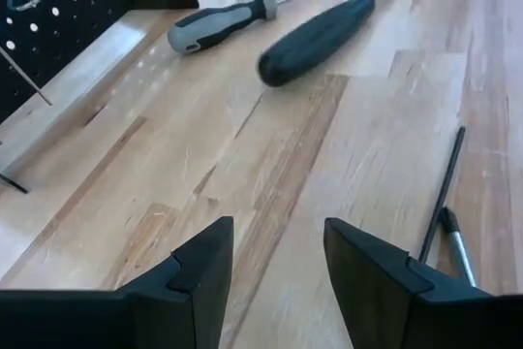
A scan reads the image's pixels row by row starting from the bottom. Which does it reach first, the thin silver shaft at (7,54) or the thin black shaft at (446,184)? the thin black shaft
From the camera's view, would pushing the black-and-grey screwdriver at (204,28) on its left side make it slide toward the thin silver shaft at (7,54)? no
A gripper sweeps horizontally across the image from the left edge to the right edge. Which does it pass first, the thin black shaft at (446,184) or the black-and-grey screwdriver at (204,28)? the black-and-grey screwdriver
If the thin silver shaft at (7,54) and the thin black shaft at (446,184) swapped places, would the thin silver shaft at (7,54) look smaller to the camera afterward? no
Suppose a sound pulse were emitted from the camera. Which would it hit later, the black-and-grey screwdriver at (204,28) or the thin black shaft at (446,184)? the black-and-grey screwdriver
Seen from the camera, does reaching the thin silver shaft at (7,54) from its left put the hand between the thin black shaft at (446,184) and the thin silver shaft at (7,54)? no
